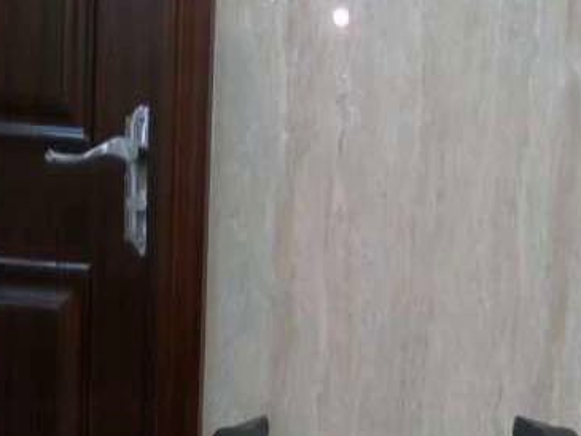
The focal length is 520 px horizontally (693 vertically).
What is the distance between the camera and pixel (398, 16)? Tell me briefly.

About 592 millimeters.

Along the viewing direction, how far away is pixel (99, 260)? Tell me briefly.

Approximately 738 millimeters.

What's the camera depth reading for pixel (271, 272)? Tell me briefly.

Somewhere near 611 millimeters.

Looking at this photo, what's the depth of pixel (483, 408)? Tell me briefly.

Estimated at 580 millimeters.

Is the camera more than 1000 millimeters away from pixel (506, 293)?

no

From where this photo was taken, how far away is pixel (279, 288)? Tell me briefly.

609 millimeters, roughly.

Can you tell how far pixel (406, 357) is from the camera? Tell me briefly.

Close to 591 millimeters.

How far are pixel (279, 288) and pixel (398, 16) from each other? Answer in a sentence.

The distance is about 274 millimeters.

